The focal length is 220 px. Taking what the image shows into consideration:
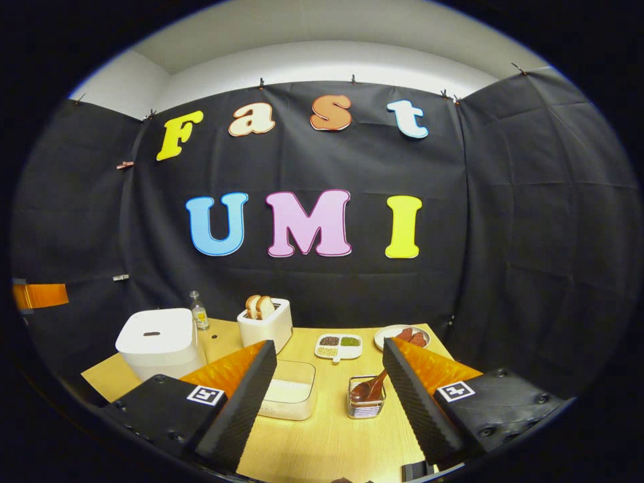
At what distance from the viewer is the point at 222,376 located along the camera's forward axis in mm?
82

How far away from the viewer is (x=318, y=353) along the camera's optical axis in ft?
2.001

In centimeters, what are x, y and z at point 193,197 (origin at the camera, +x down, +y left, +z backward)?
(-24.1, 61.0, -87.4)

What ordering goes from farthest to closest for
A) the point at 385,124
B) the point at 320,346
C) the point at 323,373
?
the point at 385,124 → the point at 320,346 → the point at 323,373

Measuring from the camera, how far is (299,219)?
89.5 cm

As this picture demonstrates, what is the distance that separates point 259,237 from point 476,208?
1043mm

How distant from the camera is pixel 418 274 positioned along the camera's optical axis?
92.1 centimetres

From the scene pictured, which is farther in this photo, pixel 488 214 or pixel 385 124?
pixel 385 124

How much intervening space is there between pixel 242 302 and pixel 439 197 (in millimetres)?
1088

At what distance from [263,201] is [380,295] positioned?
69.6cm

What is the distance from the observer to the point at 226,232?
35.06 inches

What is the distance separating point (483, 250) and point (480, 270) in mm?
104

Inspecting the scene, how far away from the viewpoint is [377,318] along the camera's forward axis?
0.924m

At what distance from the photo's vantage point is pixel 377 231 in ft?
2.972

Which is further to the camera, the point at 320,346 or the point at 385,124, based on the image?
the point at 385,124

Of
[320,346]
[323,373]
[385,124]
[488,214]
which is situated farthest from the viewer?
[385,124]

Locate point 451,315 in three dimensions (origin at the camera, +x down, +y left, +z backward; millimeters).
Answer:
(447, -693, -940)

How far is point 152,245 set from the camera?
2.889 ft

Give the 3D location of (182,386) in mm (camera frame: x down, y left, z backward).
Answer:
(72, 62, -58)

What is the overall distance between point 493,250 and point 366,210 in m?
0.626

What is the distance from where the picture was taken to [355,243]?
90.5 cm

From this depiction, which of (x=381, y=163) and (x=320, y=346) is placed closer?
(x=320, y=346)

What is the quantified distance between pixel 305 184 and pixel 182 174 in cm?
63.5
